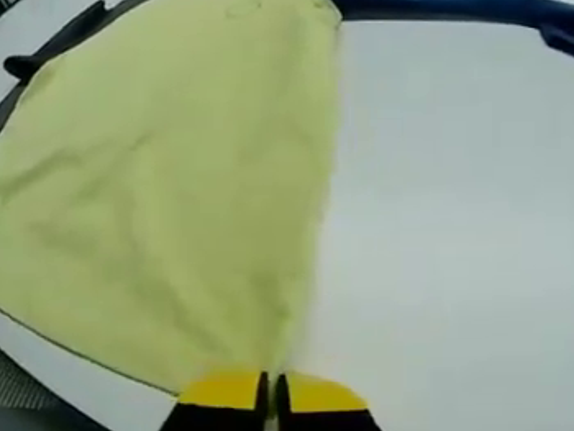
Query: Need to know if the point at (371,299) is further from the camera than the point at (143,41). Write 1 for yes and 0 for no.
Result: 0
Query: Along the viewing direction, how far away is the point at (522,63)? Roughly is fine. Answer in a sentence.
Result: The point at (522,63) appears at a camera distance of 175 mm.
Query: Order the point at (540,248) and the point at (166,136) by distance to the camera: which is closest? Answer in a sentence.
Result: Of the point at (540,248) and the point at (166,136), the shallower in depth is the point at (540,248).
Query: Tell me if the point at (153,110) is nearer to the camera than 300 mm. Write 1 for yes and 0 for no.
Result: 1
Query: depth of the point at (158,354)
Roughly is fine. Answer in a sentence.
Result: The camera is separated from the point at (158,354) by 132 mm.
Query: how far away is the point at (371,299) from the point at (153,110)
Roughly is fine. Answer in a sentence.
Result: distance from the point at (153,110) to the point at (371,299) is roughly 184 mm
Query: Give the 3D distance separating the point at (522,63) and the point at (143,41). Roughly is fine. Answer in a sentence.
Result: From the point at (522,63) to the point at (143,41) it is 321 mm.
